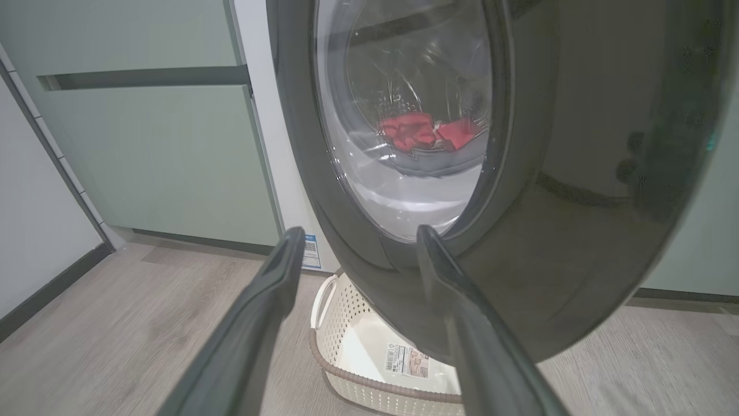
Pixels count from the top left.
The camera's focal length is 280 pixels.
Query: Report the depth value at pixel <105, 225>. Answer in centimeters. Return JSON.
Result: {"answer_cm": 87.0}
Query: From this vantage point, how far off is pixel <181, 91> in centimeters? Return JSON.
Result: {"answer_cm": 55.0}
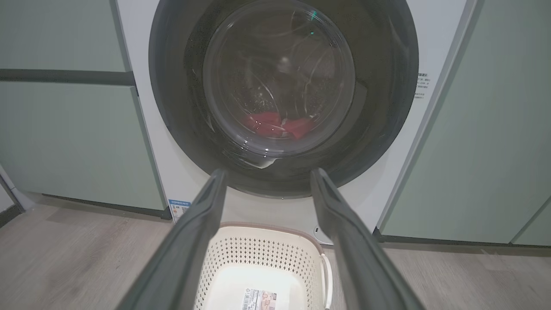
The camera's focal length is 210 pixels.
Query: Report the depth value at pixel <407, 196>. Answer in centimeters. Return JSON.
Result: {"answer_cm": 57.3}
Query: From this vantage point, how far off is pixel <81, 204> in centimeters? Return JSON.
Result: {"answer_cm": 82.9}
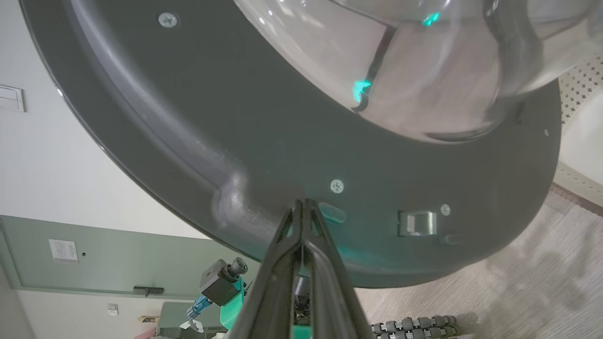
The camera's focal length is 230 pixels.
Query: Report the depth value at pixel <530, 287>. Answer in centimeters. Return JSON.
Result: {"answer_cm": 44.3}
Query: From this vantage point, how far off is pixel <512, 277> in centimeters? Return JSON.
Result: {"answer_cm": 47.7}
